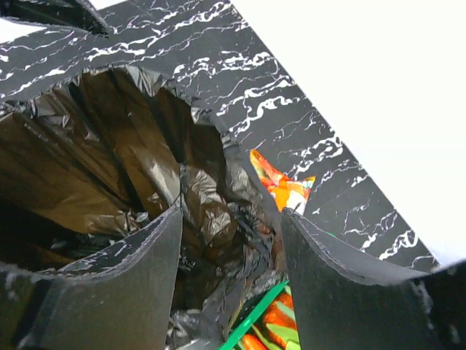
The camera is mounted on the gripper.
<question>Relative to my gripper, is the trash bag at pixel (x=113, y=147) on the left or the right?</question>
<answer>left</answer>
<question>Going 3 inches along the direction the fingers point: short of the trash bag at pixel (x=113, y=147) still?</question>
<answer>yes</answer>
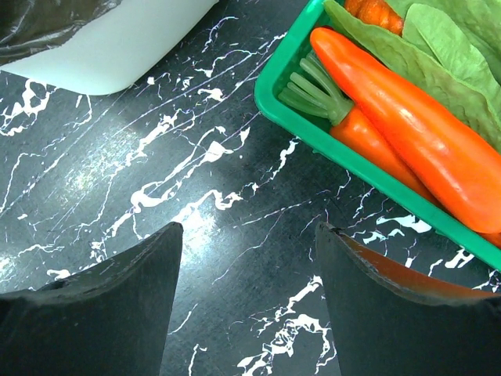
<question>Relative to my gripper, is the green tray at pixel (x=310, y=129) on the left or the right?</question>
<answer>right</answer>
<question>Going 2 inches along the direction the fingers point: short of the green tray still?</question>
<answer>yes</answer>
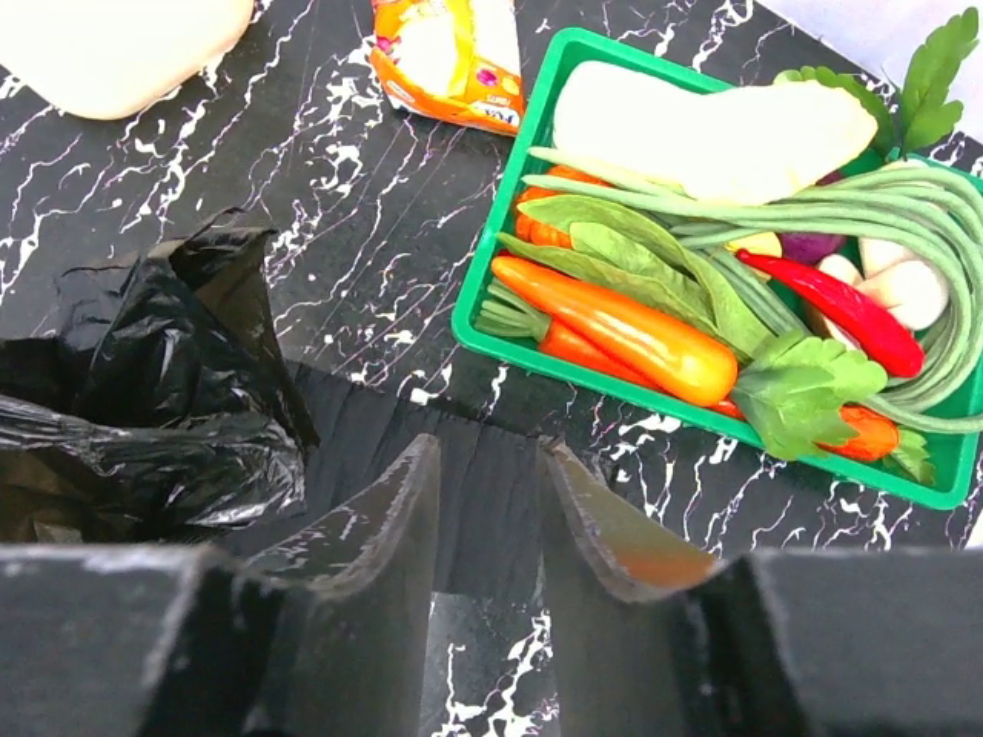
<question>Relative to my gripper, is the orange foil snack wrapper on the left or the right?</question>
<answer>left</answer>
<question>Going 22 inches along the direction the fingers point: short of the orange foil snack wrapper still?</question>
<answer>no</answer>
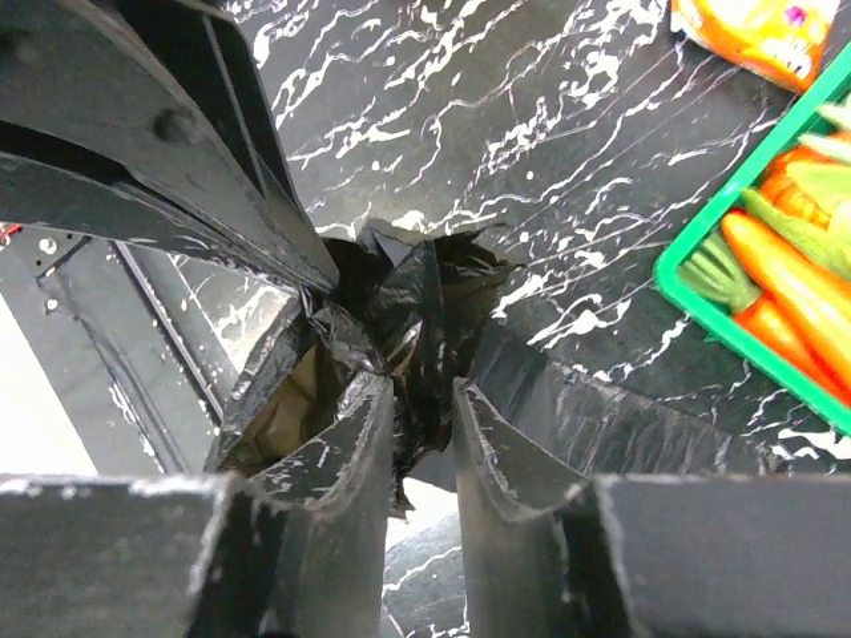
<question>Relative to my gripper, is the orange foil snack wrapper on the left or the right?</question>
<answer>right</answer>
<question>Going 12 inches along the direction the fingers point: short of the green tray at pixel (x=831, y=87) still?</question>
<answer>no</answer>
